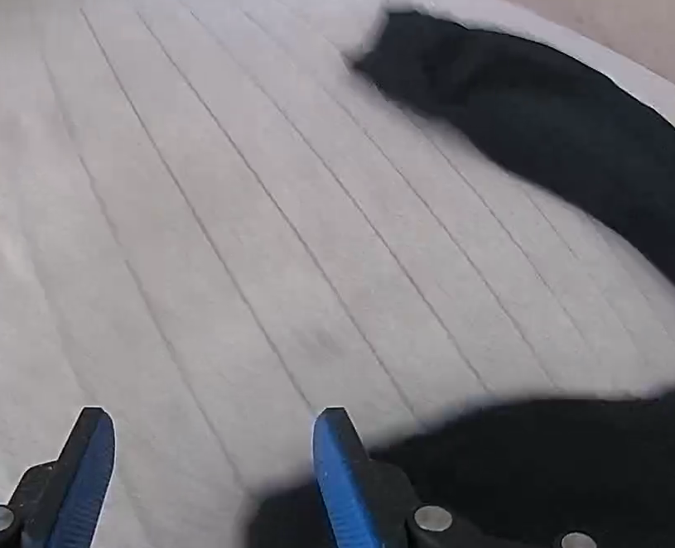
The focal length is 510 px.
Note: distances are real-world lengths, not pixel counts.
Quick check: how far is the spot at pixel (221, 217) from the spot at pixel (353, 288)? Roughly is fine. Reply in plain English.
Straight-line distance, the spot at pixel (221, 217) to the spot at pixel (353, 288): 6cm.
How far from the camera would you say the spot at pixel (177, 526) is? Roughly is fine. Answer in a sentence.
Relative to the camera, the spot at pixel (177, 526) sits at a depth of 14cm.
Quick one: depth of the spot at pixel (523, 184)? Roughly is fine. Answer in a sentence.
The distance between the camera and the spot at pixel (523, 184) comes out to 28cm.
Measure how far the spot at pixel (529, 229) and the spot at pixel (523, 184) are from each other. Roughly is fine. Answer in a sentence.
The Euclidean distance from the spot at pixel (529, 229) to the spot at pixel (523, 184) measures 3cm.
